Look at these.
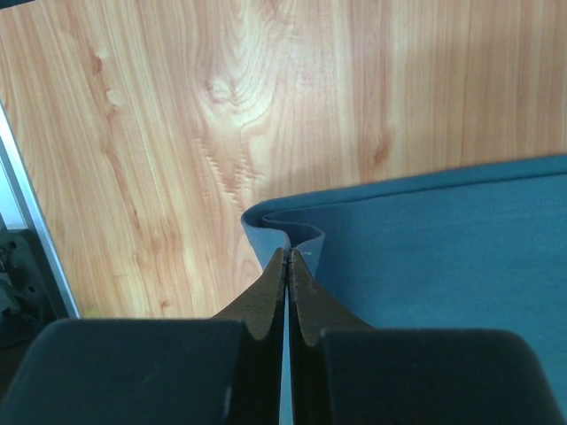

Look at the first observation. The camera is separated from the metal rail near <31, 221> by 10.7 in.
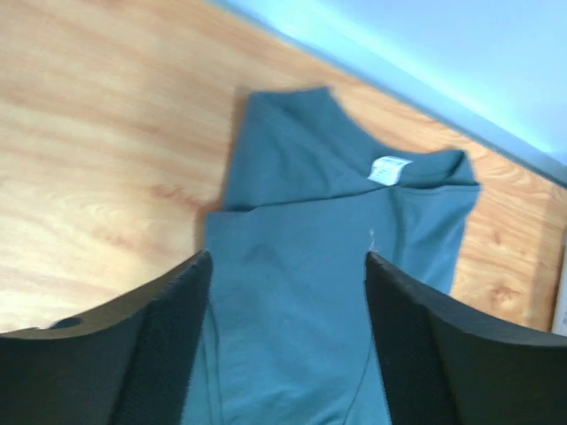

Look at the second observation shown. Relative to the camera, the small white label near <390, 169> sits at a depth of 11.9 in.
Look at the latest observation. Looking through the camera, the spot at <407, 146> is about 12.5 in away.
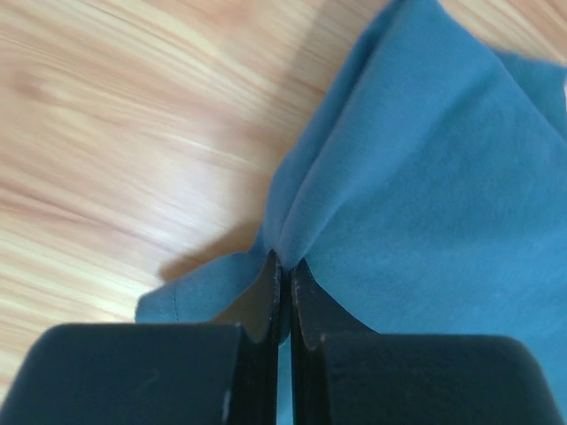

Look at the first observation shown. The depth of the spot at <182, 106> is 8.3 in.
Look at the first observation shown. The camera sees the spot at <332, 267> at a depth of 8.8 in.
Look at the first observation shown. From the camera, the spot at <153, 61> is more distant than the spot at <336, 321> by 5.0 in.
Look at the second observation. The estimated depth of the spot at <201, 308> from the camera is 5.2 in.
